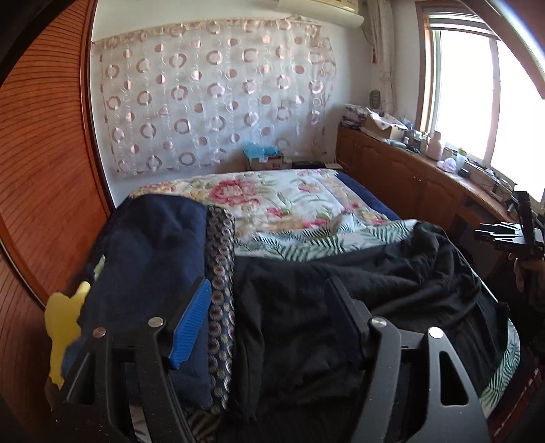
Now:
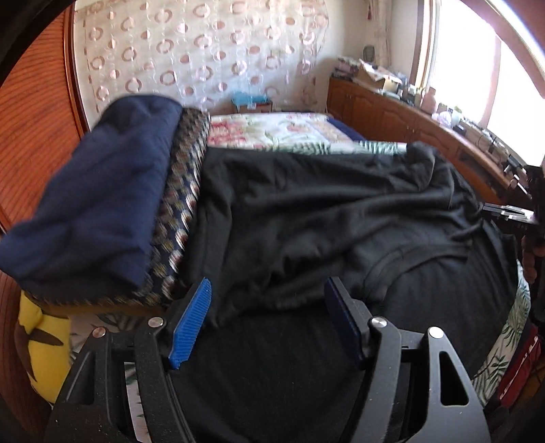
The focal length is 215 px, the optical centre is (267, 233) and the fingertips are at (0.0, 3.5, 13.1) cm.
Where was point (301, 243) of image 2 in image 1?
[316, 360]
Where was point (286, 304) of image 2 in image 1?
[303, 401]
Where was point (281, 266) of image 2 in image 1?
[301, 380]
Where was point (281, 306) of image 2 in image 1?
[300, 403]
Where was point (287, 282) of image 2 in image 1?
[305, 387]
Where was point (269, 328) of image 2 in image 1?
[291, 419]
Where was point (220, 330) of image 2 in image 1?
[259, 422]
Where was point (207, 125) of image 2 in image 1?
[231, 228]
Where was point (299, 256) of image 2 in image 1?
[314, 371]
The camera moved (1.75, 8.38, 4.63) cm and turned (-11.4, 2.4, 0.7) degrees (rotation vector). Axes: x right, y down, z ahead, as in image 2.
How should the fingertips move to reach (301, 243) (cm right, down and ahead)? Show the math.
In image 1: (316, 360)
Lens distortion: too large to triangulate
Depth by eye ≈ 18.1 cm
Right of the camera = (x - centre x) · depth / focal length = (301 - 267) · 18.1 / 215 = 2.9 cm
Down from the camera = (y - centre y) · depth / focal length = (243 - 233) · 18.1 / 215 = 0.8 cm
Offset = (right, down, depth) - fingertips = (2.9, 0.8, 18.1) - (0.0, 3.5, 13.1) = (2.9, -2.7, 5.0) cm
Would closing now pinch that exact spot? no
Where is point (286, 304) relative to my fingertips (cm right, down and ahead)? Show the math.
In image 1: (303, 401)
Lens distortion: too large to triangulate
Depth by eye ≈ 14.8 cm
Right of the camera ≈ 1.4 cm
Down from the camera ≈ 5.1 cm
Offset = (right, down, depth) - fingertips = (1.4, 5.1, 14.8) - (0.0, 3.5, 13.1) = (1.4, 1.6, 1.7) cm
Would closing now pinch that exact spot? no
